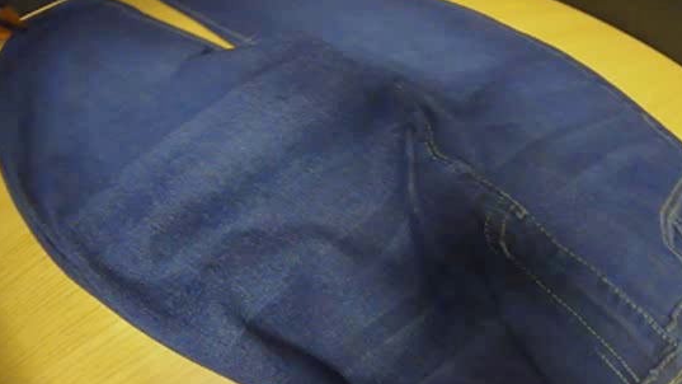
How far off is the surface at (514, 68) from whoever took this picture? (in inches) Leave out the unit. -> 9.7
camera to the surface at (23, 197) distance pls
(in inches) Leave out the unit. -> 7.4
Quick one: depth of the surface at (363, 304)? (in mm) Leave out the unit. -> 158
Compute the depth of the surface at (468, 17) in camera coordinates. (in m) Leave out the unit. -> 0.273
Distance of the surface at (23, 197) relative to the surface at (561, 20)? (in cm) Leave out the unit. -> 44.0
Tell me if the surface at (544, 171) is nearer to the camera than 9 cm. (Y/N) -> N
